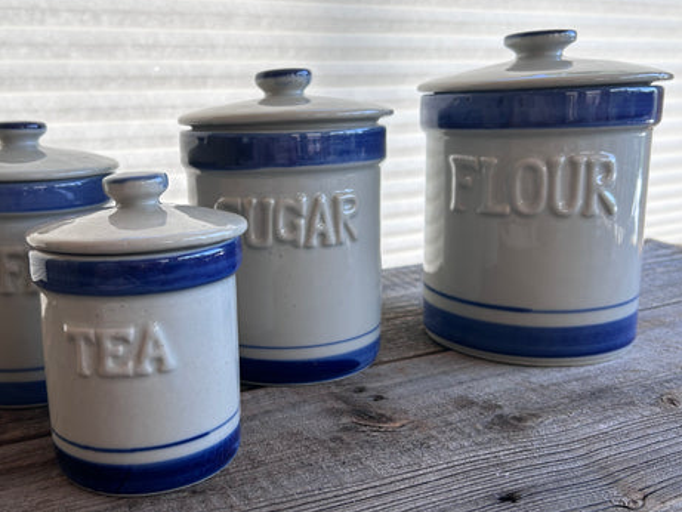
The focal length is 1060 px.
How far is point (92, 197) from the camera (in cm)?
66.6
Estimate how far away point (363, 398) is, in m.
0.682
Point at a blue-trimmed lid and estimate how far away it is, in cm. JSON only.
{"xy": [543, 89], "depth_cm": 67.1}
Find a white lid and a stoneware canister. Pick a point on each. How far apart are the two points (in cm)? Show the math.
White lid: at (546, 68), depth ≈ 68.4 cm
Stoneware canister: at (536, 201), depth ≈ 69.5 cm
Gap in the image plane ≈ 8.5 cm
Depth gap = 69.5 - 68.4 = 1.1 cm
Straight-line distance = √(gap in the image plane² + depth gap²) = √(8.5² + 1.1²) = 8.6 cm
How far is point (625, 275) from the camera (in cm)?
71.5
